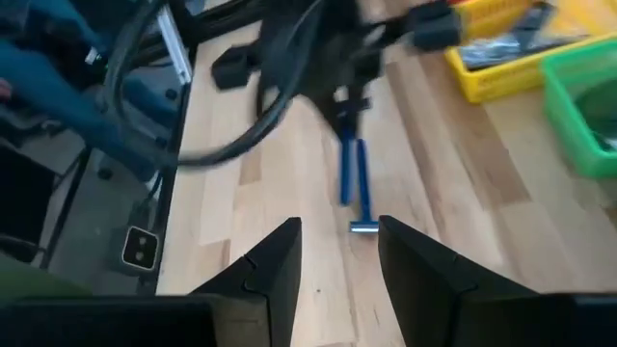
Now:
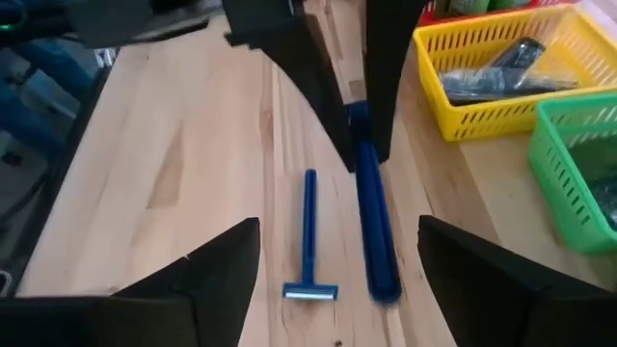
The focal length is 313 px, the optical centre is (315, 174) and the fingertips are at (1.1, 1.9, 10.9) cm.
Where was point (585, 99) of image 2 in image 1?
[586, 49]
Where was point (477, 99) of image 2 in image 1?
[493, 64]
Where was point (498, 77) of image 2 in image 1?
[512, 41]
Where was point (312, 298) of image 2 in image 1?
[371, 231]
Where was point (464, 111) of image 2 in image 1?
[480, 75]
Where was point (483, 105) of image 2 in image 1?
[497, 68]
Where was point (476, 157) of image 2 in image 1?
[498, 112]
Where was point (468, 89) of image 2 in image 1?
[484, 56]
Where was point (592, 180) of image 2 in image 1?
[597, 117]
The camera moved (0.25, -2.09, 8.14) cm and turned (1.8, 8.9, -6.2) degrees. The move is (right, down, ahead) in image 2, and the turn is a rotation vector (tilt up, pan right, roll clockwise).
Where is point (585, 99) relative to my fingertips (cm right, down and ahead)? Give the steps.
In image 1: (586, 49)
Lens distortion: small
Corrected for the turn = (586, 49) rotated by (-1.8, -8.9, 6.2) degrees = (518, 97)
Shift in x = 518 − 585 = -67 px
Pixels from centre = 518 − 315 = 203 px
Depth = (focal length × move right − pixels from centre × move ahead) / shift = (313 × 0.25 − 203 × 8.14) / (-67) = (78.25 − 1652.42) / (-67) = -1574.17 / (-67) = 23.5 cm
Right of the camera ≈ 20.6 cm
Down from the camera ≈ -5.7 cm
From the fingertips = (right, down, depth) − fingertips = (20.6, -5.7, 23.5) − (1.1, 1.9, 10.9) = (19.5, -7.6, 12.6) cm
Between the fingers? no
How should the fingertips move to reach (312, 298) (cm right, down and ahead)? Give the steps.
In image 1: (371, 231)
Lens distortion: small
Corrected for the turn = (371, 231) rotated by (-1.8, -8.9, 6.2) degrees = (315, 243)
Shift in y = 243 − 298 = -55 px
Pixels from centre = 243 − 174 = 69 px
Depth = (focal length × move down − pixels from centre × move ahead) / shift = (313 × (-2.09) − 69 × 8.14) / (-55) = (-654.17 − 561.66) / (-55) = -1215.83 / (-55) = 22.1 cm
Right of the camera = (x − centre x) × depth / focal length = (312 − 315) × 22.1 / 313 = -0.2 cm
Down from the camera = (y − centre y) × depth / focal length = (298 − 174) × 22.1 / 313 = 8.8 cm
From the fingertips = (right, down, depth) − fingertips = (-0.2, 8.8, 22.1) − (1.1, 1.9, 10.9) = (-1.3, 6.9, 11.2) cm
Between the fingers? no
